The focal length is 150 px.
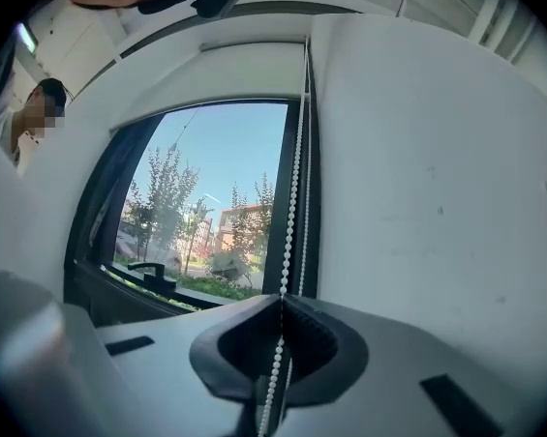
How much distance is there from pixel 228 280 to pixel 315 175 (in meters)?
0.307

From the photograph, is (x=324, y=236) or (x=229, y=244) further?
(x=229, y=244)

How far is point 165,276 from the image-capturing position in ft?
1.141

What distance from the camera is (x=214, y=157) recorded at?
42.0 centimetres

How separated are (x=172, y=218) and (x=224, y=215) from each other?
165 mm

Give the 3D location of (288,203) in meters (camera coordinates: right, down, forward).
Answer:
(0.027, -0.028, 0.270)

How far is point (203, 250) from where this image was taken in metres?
0.357

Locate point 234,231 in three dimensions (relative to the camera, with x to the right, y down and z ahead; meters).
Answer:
(-0.097, 0.032, 0.360)

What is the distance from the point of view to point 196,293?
1.088 ft

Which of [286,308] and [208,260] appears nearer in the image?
[286,308]

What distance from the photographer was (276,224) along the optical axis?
0.853ft

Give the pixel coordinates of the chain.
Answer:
[291, 203]

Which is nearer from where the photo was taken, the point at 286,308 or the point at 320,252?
the point at 286,308

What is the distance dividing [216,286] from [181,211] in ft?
0.759

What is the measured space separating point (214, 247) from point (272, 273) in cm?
19.4

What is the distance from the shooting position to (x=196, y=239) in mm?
365

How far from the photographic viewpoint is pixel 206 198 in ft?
1.270

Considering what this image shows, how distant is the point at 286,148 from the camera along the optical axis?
12.62 inches
